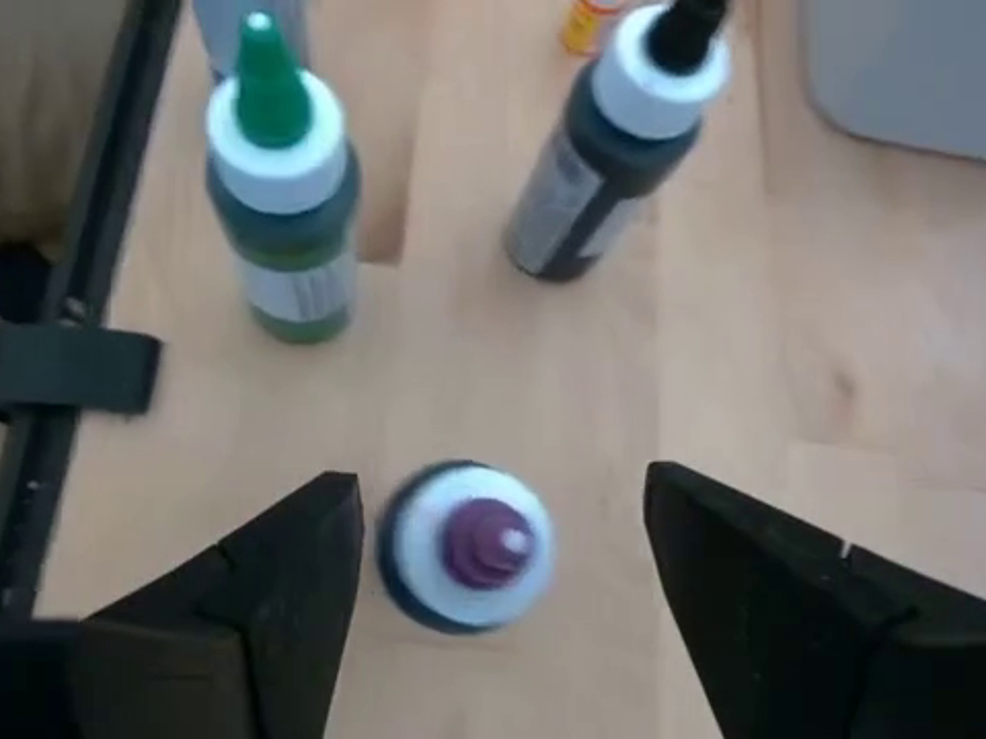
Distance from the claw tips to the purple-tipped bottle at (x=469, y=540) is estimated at 0.4 in.
